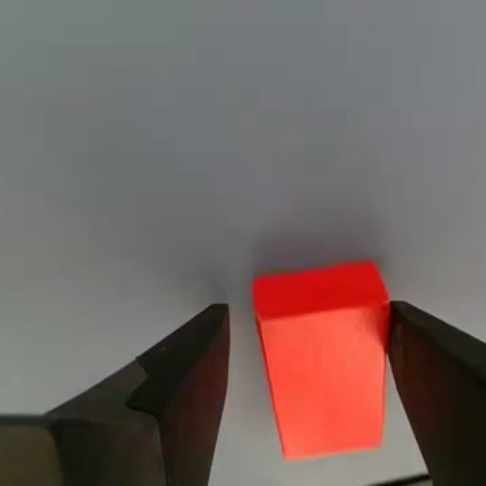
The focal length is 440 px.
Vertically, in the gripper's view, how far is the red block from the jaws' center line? Should be 6 millimeters down.
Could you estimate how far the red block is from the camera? The camera is 106 millimeters from the red block.
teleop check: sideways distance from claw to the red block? I'd say 4 millimeters right.
